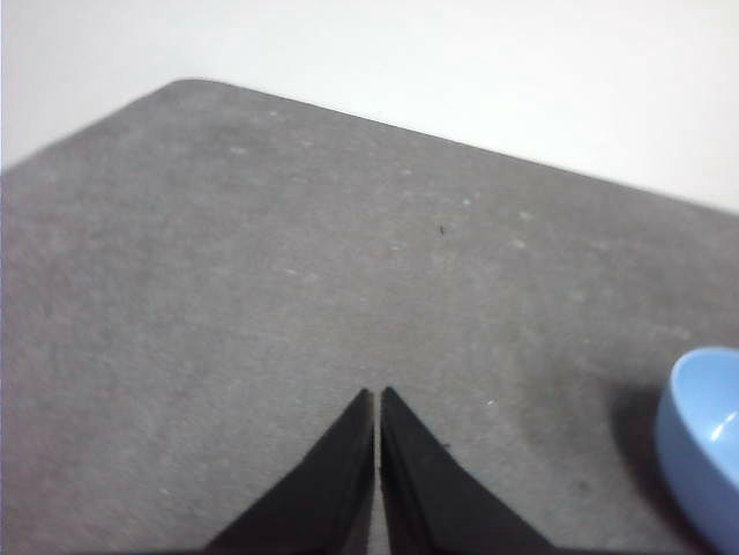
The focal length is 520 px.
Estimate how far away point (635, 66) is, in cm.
64.0
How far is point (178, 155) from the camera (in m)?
0.48
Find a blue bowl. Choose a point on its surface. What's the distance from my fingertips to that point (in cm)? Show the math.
Where the fingertips would meet: at (382, 404), depth ~ 12.3 cm
Blue bowl: at (699, 405), depth ~ 30.4 cm
Ahead = object depth - fingertip depth = 30.4 - 12.3 = 18.1 cm
Right of the fingertips ~ 18.4 cm
Down from the fingertips ~ 4.4 cm
Total distance = sqrt(ahead**2 + right**2 + down**2) = sqrt(18.1**2 + 18.4**2 + 4.4**2) = 26.2 cm
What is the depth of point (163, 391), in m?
0.26
